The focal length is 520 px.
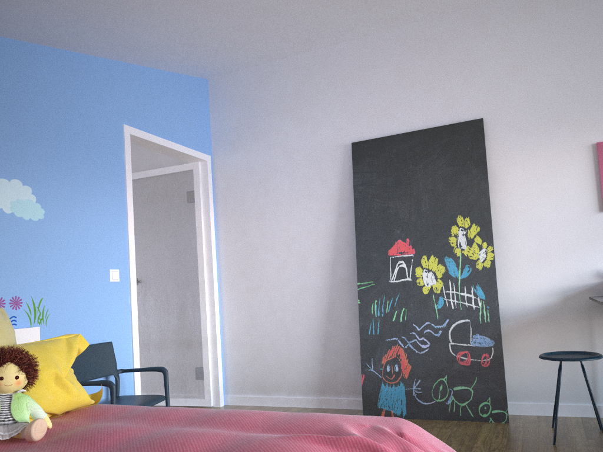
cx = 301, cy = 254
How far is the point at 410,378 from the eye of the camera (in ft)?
11.7

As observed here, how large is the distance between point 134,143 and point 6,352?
2358mm

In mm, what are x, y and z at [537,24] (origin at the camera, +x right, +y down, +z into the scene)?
(1582, -1545, 3497)

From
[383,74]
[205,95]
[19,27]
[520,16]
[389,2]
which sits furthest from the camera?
[205,95]

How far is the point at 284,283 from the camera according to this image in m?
4.21

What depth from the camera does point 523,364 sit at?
3.45 metres

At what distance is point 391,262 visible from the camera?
12.2 feet

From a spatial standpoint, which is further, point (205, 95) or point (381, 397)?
point (205, 95)

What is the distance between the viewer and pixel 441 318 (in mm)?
3520

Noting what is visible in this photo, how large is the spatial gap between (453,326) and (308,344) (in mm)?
1160

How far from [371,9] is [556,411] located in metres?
2.66

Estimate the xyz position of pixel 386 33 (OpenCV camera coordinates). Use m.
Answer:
(0.64, -1.67, 3.93)

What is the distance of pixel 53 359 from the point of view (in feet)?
6.92

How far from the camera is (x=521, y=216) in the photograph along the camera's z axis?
3489 millimetres

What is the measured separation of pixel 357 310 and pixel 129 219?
1.77 meters

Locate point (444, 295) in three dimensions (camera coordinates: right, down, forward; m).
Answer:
(0.97, 0.27, 3.53)

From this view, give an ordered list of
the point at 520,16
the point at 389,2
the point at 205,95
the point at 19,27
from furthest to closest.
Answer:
the point at 205,95
the point at 520,16
the point at 389,2
the point at 19,27

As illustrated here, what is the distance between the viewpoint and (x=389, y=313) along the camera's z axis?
3675mm

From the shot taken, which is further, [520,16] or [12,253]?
[520,16]

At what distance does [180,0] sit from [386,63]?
1767 mm

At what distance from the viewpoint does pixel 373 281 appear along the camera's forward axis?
3.76 meters

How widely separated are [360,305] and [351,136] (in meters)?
1.31

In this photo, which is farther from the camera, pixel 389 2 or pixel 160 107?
pixel 160 107
